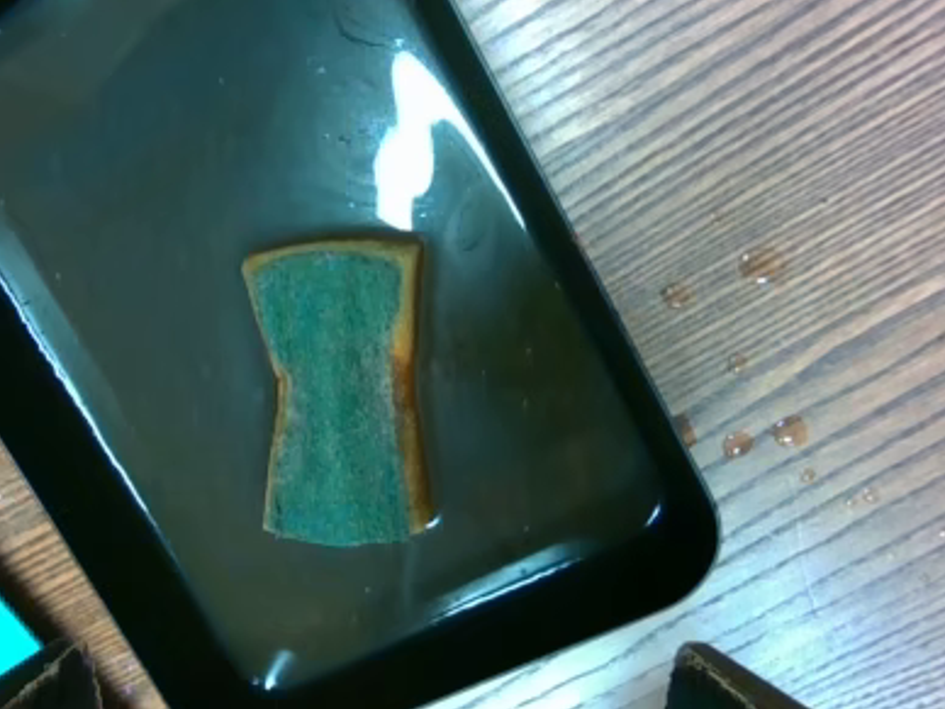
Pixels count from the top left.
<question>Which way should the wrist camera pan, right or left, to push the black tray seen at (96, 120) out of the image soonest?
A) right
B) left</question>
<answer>A) right</answer>
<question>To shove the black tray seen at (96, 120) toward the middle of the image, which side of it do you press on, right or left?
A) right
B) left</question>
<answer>B) left</answer>
